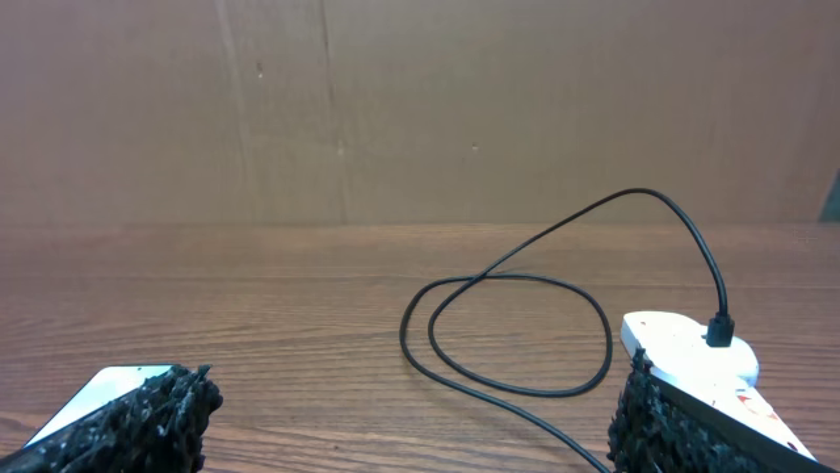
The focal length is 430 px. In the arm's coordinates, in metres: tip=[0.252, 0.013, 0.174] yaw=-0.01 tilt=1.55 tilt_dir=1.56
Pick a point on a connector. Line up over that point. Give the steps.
Connector: at (722, 326)
Where the gripper would land: below the image
Offset right in the image ≈ 0.196 m
Offset up in the image ≈ 0.156 m
Image right, in the arm's axes = (cos(yaw), sin(yaw)) = (cos(-0.01), sin(-0.01)) = (1.000, -0.010)
Image up, in the arm's axes = (-sin(yaw), cos(yaw)) = (0.010, 1.000)
Move = offset right × image right + offset up × image up = 0.196 × (1.000, -0.010) + 0.156 × (0.010, 1.000) = (0.198, 0.154) m
New position = tip + move = (0.252, 0.013) + (0.198, 0.154) = (0.450, 0.167) m
Length of the move = √(0.198² + 0.154²) = 0.251 m
Lined up already (within 0.02 m)? 0.251 ≥ 0.02, so no
